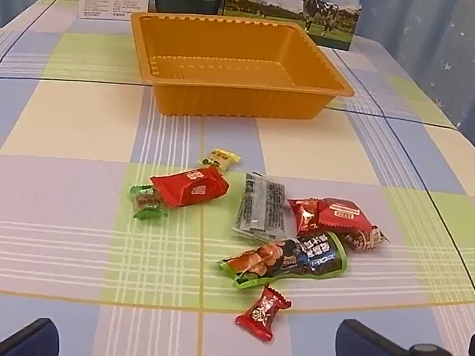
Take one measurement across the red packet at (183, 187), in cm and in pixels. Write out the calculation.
Actual size ≈ 6.3 cm
Opposite edges: (158, 193), (224, 179)
Apparent size = √((224 − 158)² + (193 − 179)²) = 67 px
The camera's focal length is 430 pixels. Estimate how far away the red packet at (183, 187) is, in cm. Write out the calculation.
Depth = focal length × actual size ÷ apparent size = 430 × 6.3 ÷ 67 = 40.4 cm
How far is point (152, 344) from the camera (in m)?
0.298
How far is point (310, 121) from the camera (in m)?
0.553
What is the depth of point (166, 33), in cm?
59.1
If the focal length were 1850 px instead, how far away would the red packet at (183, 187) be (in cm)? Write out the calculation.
Depth = focal length × actual size ÷ apparent size = 1850 × 6.3 ÷ 67 = 174.0 cm
